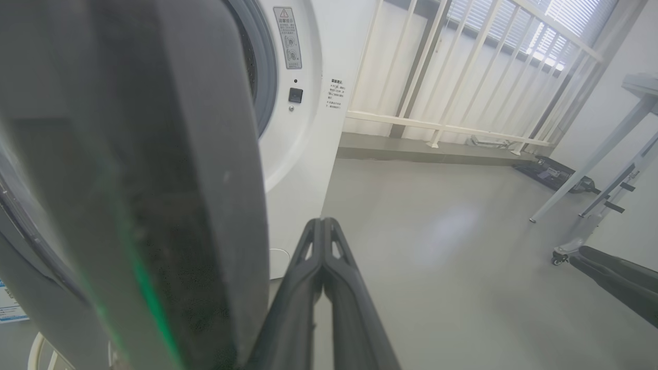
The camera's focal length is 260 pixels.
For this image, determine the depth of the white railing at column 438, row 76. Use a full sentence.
From the lens, the white railing at column 438, row 76 is about 1506 mm away.

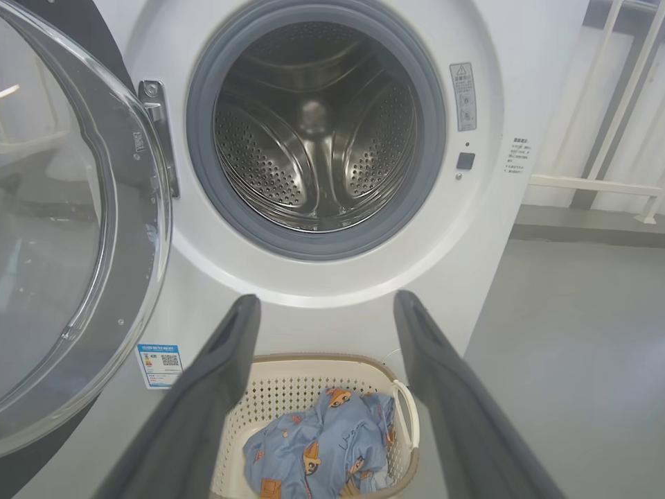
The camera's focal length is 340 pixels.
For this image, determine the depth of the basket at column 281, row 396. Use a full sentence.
From the lens, the basket at column 281, row 396 is about 570 mm away.

